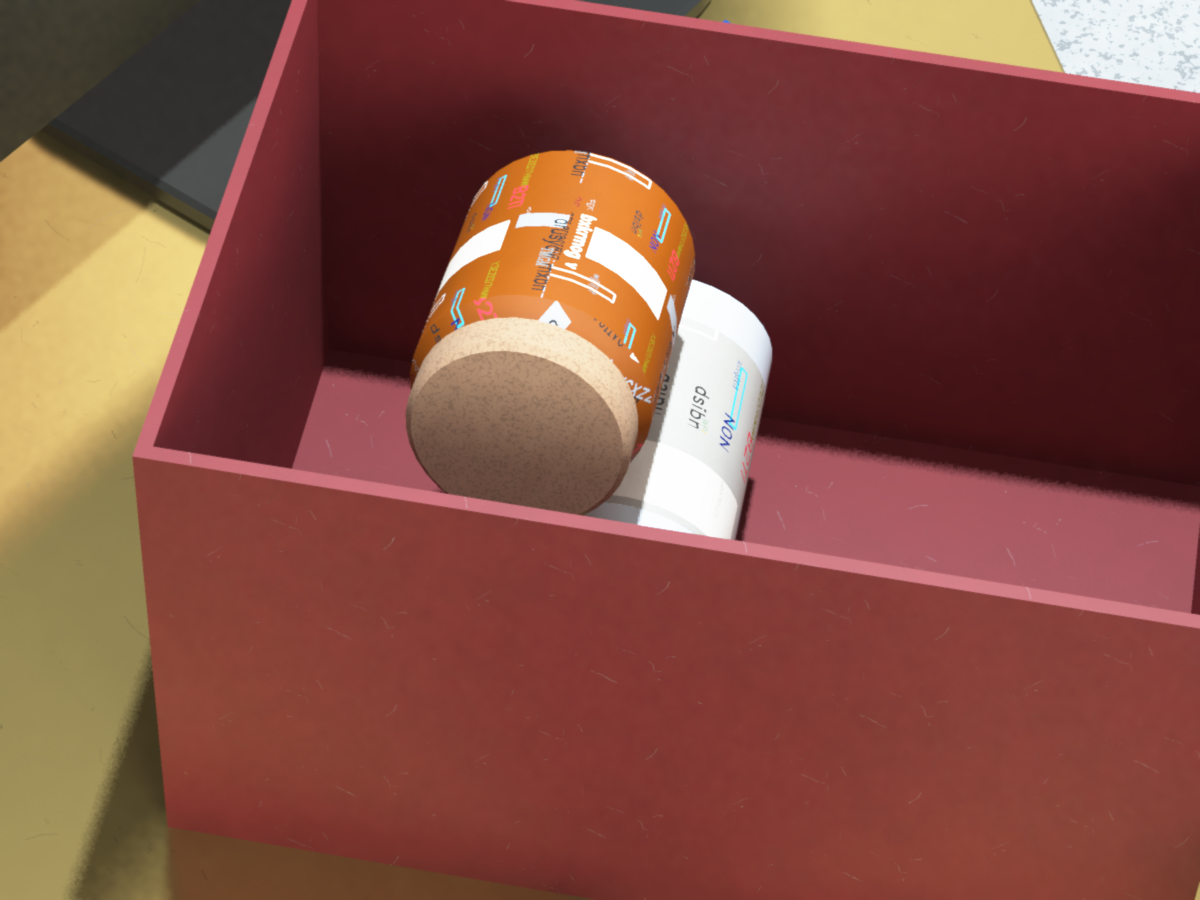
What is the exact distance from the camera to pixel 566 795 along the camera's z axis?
1.060 meters

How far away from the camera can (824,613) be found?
38.49 inches

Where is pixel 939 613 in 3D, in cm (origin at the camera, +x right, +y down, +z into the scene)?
(8.9, 4.3, 96.9)

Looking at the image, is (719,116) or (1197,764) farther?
(719,116)

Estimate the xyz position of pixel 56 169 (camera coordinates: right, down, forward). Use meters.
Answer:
(-0.189, -0.097, 1.288)

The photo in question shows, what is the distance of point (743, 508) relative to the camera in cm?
119.4

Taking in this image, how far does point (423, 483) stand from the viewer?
119.6 centimetres

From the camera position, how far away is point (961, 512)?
119.6 cm

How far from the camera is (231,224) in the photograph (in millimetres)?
1040

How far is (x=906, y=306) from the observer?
1168 millimetres

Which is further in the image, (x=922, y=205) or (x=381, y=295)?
(x=381, y=295)

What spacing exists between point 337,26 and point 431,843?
248 millimetres

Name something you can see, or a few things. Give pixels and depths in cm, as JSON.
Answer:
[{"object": "jar", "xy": [550, 334], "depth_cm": 102.1}]

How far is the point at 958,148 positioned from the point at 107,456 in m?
0.297

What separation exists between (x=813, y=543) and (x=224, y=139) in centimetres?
26.2

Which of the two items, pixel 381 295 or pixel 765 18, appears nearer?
pixel 381 295

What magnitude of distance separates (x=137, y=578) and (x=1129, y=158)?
1.102ft

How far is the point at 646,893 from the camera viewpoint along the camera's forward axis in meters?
1.090
